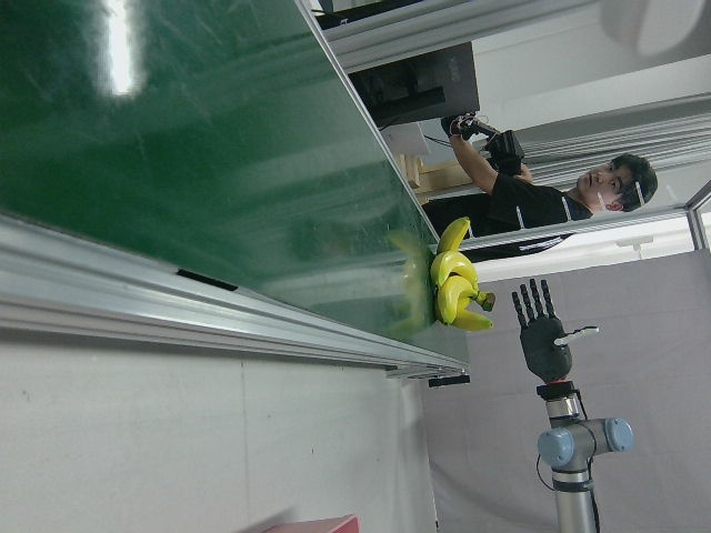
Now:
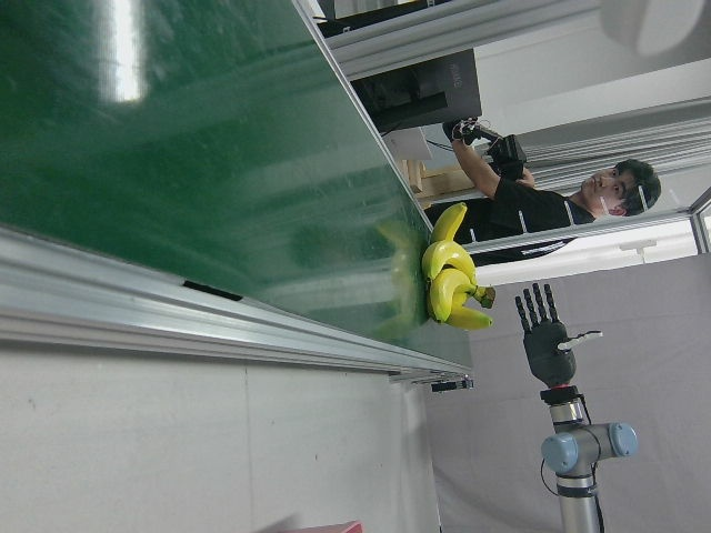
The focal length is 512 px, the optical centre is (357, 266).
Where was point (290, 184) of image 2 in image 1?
[286, 175]
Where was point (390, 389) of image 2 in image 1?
[387, 383]
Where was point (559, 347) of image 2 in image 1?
[555, 342]
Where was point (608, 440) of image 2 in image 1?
[604, 435]
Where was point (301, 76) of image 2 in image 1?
[298, 66]
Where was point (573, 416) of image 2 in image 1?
[569, 412]
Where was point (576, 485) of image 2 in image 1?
[571, 480]
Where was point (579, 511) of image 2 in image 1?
[574, 506]
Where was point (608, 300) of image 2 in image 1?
[604, 296]
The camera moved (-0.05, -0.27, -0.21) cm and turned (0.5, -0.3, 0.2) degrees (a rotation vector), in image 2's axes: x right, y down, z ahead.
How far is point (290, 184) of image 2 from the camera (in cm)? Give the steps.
Same point in image 1: (286, 175)
Lens distortion: small
With the camera's turn undone = (286, 175) rotated by (-0.5, 0.3, -0.2) degrees = (289, 180)
Shift in y = 180 - 184 = -4 px, too small to triangulate
Estimated depth ≈ 33.2 cm
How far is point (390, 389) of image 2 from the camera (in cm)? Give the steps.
Same point in image 1: (387, 383)
Lens distortion: small
With the camera's turn undone = (387, 383) rotated by (-0.5, 0.3, -0.2) degrees = (390, 388)
Shift in y = 388 - 389 = -1 px, too small to triangulate
Estimated depth ≈ 129.2 cm
